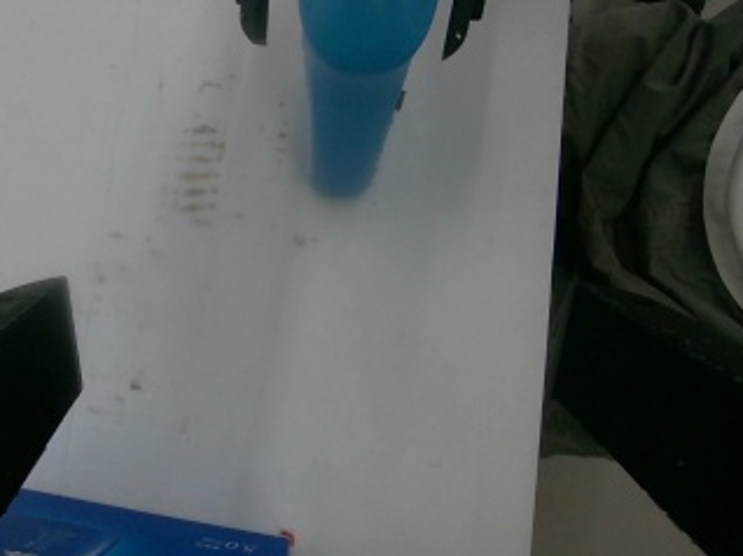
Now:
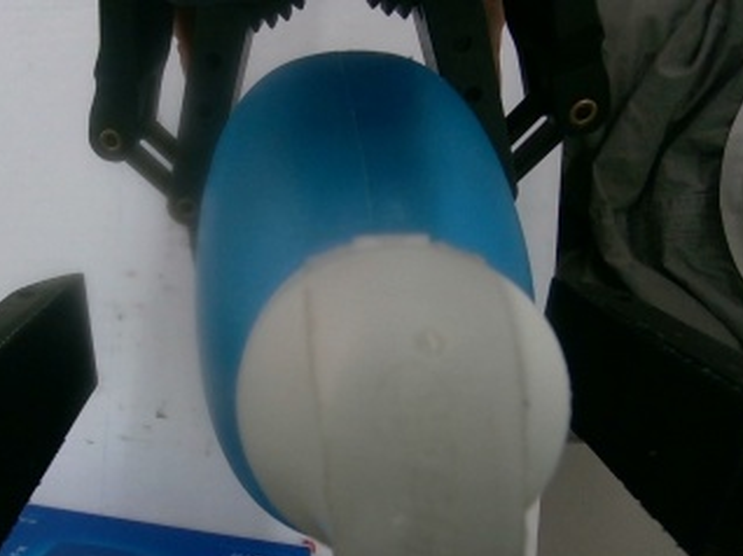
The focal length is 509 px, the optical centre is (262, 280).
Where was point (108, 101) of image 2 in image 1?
moved
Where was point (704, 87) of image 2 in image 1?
[687, 104]
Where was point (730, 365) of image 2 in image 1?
on the gripper
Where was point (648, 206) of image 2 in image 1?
[634, 217]
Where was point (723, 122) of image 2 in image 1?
[704, 138]
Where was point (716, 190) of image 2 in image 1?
[699, 202]
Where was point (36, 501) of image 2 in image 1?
out of view
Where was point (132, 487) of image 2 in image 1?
[97, 464]
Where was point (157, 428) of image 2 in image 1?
[131, 401]
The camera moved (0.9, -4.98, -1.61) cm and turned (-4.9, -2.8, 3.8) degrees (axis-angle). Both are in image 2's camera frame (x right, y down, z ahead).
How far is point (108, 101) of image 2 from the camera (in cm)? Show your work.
Match in image 1: it moved, so can't triangulate
Estimated depth ≈ 9.1 cm
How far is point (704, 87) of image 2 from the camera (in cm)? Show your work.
Match in image 1: (687, 104)
Lens distortion: small
With the camera's turn undone = (687, 104) rotated by (4.9, 2.8, -3.8) degrees = (733, 13)
Disparity in y = 13 - 87 = -74 px
Pixels from centre = 13 - 280 = -267 px
Depth = (focal length * move down - pixels from centre * move ahead) / disparity = (509 * (-4.98) - (-267) * (-1.61)) / (-74) = (-2534.82 - 429.87) / (-74) = -2964.69 / (-74) = 40.1 cm
